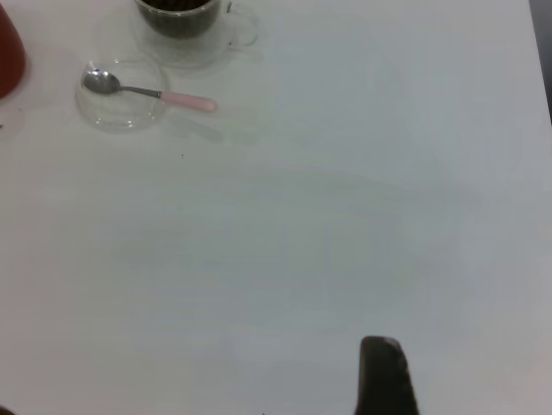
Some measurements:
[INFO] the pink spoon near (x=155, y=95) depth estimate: 57.8 cm
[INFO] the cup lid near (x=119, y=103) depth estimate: 57.2 cm
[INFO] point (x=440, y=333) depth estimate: 47.9 cm
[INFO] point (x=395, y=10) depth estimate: 64.8 cm
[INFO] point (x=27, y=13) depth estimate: 62.1 cm
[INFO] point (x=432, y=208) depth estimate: 53.3 cm
